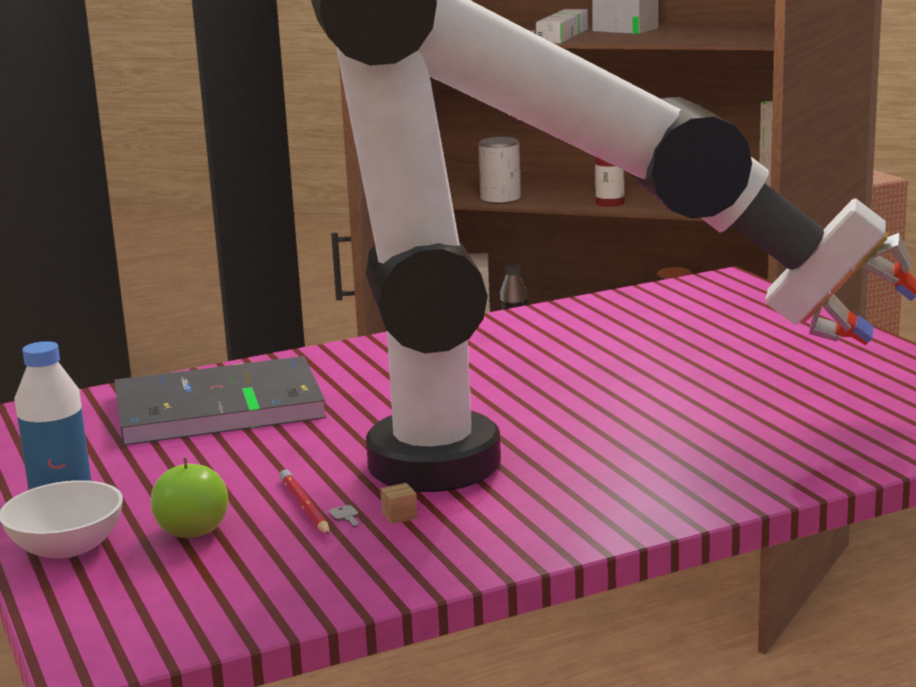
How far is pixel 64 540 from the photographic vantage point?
1.227 meters

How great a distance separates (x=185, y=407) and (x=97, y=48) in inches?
152.54

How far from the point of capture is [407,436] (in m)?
1.365

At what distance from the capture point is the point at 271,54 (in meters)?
2.672

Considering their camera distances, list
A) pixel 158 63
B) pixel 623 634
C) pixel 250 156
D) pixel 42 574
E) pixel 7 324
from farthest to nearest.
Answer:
pixel 158 63
pixel 7 324
pixel 250 156
pixel 623 634
pixel 42 574

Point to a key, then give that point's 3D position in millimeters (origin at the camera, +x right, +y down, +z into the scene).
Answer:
(344, 514), at (-98, 148, 1308)

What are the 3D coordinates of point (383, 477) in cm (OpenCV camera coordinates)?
(-6.7, 12.0, 136.3)

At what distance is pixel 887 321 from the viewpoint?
304.4cm

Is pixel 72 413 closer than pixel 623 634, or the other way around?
pixel 72 413

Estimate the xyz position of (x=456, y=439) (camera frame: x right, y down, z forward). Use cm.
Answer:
(-0.1, 8.7, 136.6)

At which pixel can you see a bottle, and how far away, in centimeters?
(50, 419), 131.6 centimeters

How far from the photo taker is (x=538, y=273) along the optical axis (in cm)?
304.7

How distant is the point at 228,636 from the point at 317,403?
423mm

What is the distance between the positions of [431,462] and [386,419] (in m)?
0.104

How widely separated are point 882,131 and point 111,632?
3.633m

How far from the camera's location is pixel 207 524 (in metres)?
1.264

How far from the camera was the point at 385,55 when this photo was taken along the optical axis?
1.224 m

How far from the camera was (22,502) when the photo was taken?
1292 mm

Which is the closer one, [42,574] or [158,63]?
[42,574]
